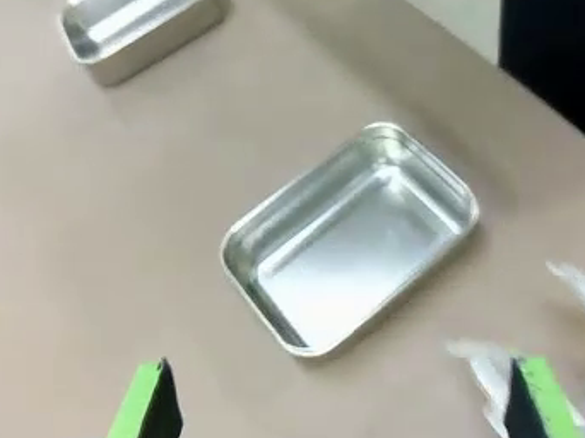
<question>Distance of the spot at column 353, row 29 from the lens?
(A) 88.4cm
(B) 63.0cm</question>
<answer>B</answer>
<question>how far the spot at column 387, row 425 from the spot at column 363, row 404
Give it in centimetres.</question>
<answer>2.5cm.</answer>
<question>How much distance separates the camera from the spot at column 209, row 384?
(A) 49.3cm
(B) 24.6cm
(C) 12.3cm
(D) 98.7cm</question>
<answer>A</answer>
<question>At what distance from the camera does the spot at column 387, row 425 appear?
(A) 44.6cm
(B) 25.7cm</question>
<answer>A</answer>
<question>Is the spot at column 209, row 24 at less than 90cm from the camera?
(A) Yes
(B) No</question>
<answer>A</answer>
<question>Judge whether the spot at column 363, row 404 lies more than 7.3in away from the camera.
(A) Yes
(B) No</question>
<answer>A</answer>
